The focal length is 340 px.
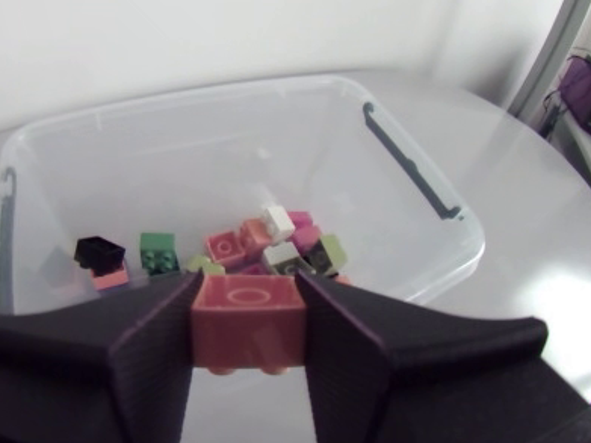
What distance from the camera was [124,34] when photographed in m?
0.394

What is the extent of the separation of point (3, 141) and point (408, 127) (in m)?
0.684

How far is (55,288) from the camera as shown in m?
0.204

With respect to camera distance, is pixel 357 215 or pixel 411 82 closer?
pixel 357 215

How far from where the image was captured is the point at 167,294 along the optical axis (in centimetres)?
7.5

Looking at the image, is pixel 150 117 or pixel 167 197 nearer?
pixel 150 117

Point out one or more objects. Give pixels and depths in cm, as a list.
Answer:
- red brick (251, 327): 9.1 cm
- container (219, 170): 28.7 cm

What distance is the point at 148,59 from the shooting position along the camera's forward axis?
449mm

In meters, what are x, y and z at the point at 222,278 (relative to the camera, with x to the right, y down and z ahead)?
(-0.023, 0.018, 0.106)

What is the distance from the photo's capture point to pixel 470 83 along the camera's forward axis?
3.175 feet

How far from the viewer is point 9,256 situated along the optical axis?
14.3 cm

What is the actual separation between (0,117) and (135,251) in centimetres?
36.7

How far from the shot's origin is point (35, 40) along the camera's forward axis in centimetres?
31.9

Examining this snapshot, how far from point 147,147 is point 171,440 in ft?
0.697

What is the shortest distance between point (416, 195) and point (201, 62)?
0.424m

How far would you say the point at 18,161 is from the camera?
165 mm

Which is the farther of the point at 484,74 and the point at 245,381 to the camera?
the point at 484,74

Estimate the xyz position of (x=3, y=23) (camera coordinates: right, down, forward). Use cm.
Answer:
(-38.0, -25.8, 27.1)
